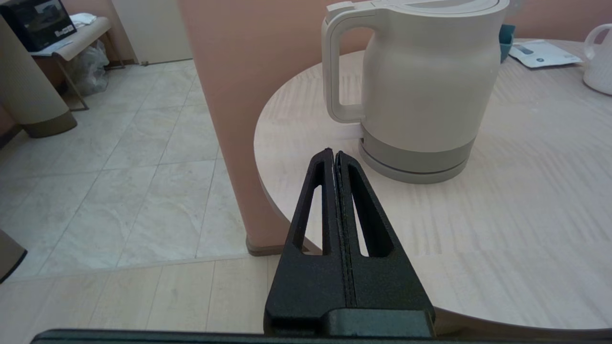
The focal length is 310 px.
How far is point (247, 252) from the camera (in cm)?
122.3
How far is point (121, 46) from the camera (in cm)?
250.9
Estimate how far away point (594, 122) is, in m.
0.474
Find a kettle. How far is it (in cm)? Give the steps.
Location: (421, 91)
Edge pixels: (323, 91), (491, 91)
Apparent size = 491 - 323 = 168 px
Physical size ~ 17.8 cm
Depth = focal length * physical size / apparent size = 310 * 17.8 / 168 = 32.8 cm
